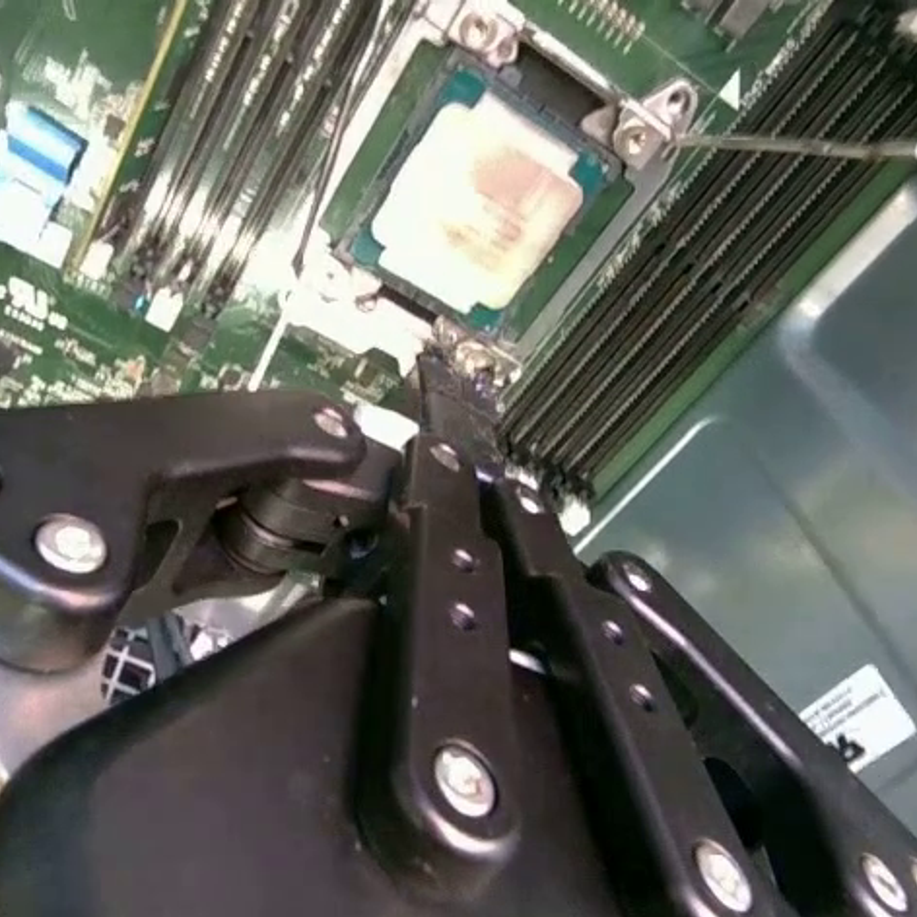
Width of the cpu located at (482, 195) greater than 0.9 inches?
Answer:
yes
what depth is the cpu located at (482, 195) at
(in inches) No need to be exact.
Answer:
8 inches
